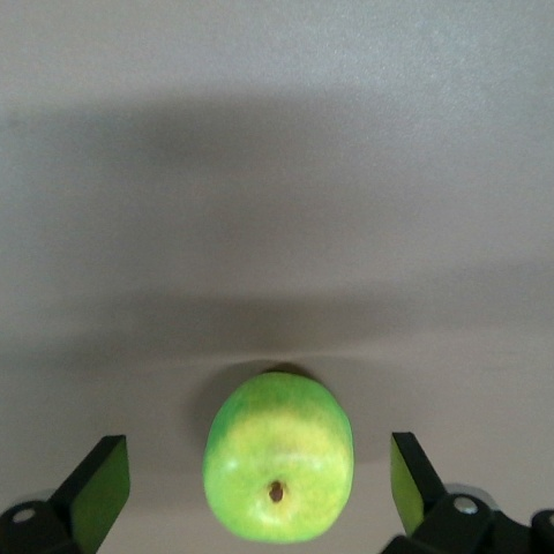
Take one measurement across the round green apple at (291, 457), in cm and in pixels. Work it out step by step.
Real size ≈ 7.2 cm
Opposite edges: (204, 457), (352, 457)
Size in pixels = 352 − 204 = 148 px
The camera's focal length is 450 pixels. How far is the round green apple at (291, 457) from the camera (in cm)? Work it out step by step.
Distance = focal length × real size ÷ size in pixels = 450 × 7.2 ÷ 148 = 21.9 cm
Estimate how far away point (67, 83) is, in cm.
20.3
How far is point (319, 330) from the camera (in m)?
0.25
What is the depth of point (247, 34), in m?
0.19
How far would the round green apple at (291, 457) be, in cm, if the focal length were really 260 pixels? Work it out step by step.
Distance = focal length × real size ÷ size in pixels = 260 × 7.2 ÷ 148 = 12.6 cm
